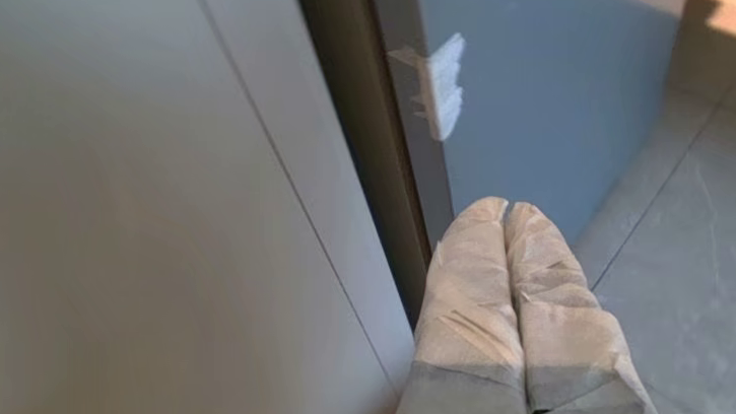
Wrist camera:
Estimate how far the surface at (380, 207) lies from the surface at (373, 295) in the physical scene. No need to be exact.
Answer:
I get 14cm.
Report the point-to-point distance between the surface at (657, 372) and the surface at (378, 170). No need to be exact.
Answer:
My estimate is 66cm.
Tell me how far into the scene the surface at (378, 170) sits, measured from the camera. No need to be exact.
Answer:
Looks like 68cm.
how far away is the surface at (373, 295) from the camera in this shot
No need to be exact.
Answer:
Estimated at 82cm.
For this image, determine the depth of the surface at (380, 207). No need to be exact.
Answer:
Maybe 73cm.
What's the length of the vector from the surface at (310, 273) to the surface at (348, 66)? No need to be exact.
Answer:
Approximately 21cm.
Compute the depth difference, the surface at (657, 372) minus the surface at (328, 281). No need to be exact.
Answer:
Around 32cm, I think.
